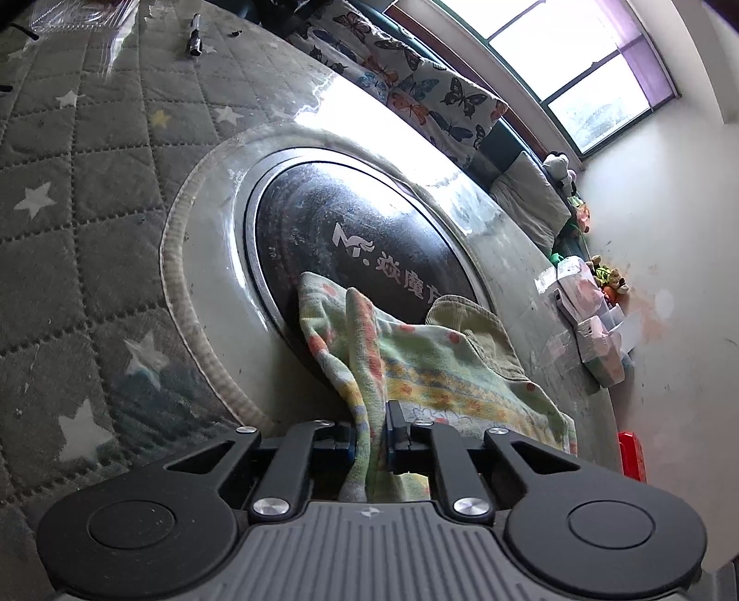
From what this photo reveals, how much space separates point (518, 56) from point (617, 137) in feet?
3.946

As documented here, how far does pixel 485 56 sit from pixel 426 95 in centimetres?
103.1

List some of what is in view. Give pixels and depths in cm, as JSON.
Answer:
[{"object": "ribbed olive garment", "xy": [467, 319], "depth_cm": 28.1}, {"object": "desk", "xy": [116, 194], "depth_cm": 13.5}, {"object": "towel", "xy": [430, 370], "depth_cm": 19.8}, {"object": "dark round plate", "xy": [370, 241], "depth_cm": 26.6}]

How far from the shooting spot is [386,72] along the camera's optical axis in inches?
55.01

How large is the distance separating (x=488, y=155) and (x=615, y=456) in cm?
186.7

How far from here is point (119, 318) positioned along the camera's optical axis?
11.9 cm

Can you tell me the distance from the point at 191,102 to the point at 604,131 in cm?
342.6

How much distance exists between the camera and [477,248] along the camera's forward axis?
0.401 m

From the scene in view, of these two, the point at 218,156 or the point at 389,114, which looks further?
the point at 389,114

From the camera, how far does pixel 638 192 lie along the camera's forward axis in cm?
190.6

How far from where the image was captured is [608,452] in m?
0.461

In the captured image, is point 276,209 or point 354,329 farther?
point 276,209

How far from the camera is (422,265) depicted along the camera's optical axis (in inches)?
11.79

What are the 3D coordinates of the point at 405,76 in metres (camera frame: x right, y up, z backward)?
(0.173, 1.278, -1.425)

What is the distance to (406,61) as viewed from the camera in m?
1.368

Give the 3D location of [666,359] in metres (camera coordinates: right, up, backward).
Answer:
(1.673, -0.192, -1.412)

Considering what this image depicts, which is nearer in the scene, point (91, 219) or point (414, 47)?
point (91, 219)

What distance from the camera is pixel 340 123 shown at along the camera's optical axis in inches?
13.06
